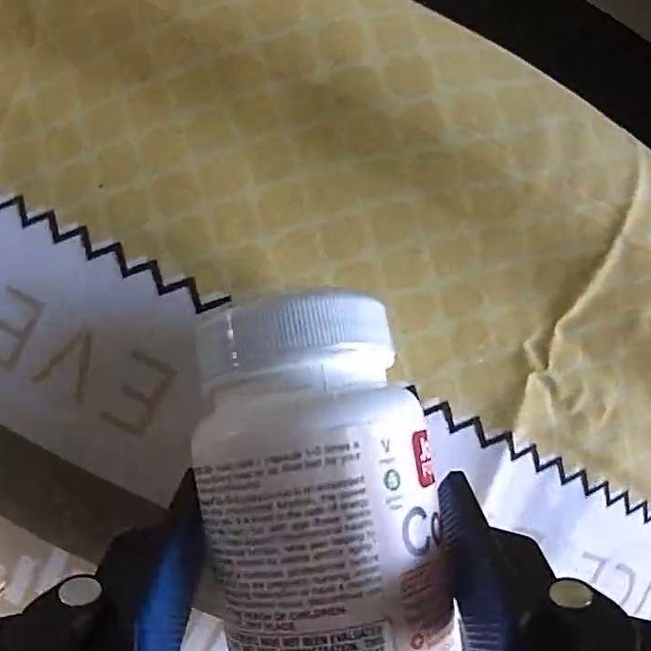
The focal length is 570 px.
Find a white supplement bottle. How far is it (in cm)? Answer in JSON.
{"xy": [315, 477], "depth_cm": 8.6}
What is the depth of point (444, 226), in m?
0.102
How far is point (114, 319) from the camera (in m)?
0.110
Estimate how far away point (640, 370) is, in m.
0.111
